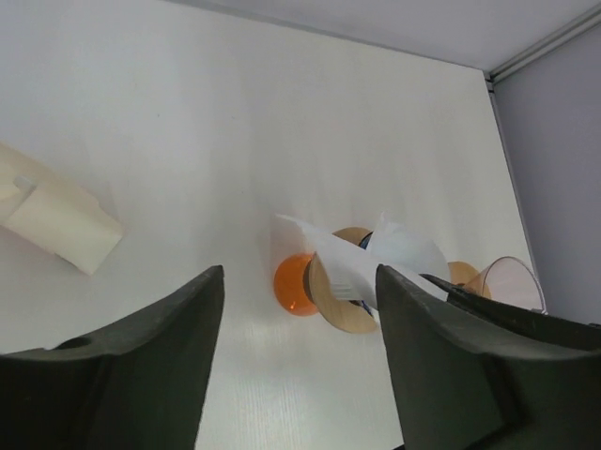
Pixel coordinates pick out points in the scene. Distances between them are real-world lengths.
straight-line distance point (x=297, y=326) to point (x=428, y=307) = 17.1 inches
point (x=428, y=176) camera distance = 27.8 inches
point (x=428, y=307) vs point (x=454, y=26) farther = Point (x=454, y=26)
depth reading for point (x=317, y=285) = 15.3 inches
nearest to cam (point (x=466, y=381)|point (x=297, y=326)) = Point (x=466, y=381)
